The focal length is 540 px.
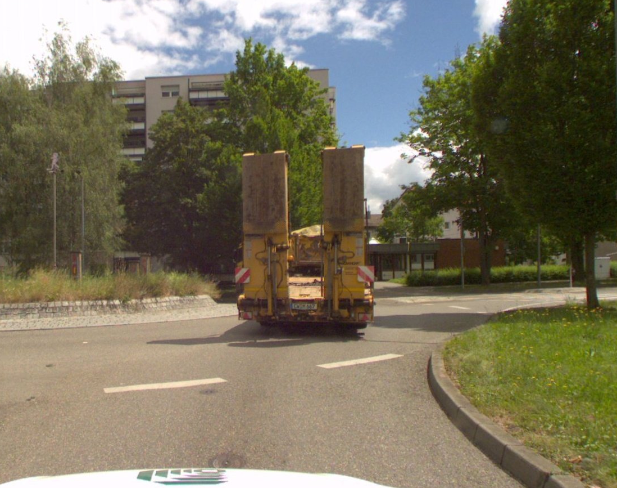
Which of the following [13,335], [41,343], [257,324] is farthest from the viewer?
[257,324]

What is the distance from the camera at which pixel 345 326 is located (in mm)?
12109

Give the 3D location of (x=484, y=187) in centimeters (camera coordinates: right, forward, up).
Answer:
(992, 3665, 328)

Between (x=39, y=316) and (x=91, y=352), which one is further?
(x=39, y=316)

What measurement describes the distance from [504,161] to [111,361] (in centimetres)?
1220

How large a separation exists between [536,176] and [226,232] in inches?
742

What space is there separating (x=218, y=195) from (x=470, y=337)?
2386cm

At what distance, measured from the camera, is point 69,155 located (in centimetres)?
3537

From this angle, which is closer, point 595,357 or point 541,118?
point 595,357

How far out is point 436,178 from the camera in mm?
38711

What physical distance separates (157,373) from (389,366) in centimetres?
305

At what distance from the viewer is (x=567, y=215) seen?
1555 cm

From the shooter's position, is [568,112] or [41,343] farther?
[568,112]

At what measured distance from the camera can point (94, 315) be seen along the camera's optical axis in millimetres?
13275

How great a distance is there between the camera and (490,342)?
29.5 feet

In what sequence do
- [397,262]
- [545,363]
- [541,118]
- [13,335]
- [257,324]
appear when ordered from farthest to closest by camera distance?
[397,262] → [541,118] → [257,324] → [13,335] → [545,363]

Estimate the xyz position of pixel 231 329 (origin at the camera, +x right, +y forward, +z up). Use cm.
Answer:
(-168, 1128, -176)

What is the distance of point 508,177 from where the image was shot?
16697 mm

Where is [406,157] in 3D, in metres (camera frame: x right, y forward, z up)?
(6.05, 40.31, 5.74)

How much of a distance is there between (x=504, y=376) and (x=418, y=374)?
1.23m

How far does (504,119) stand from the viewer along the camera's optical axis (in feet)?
52.0

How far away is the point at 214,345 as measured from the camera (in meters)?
9.11

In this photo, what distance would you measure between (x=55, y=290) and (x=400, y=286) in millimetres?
32074
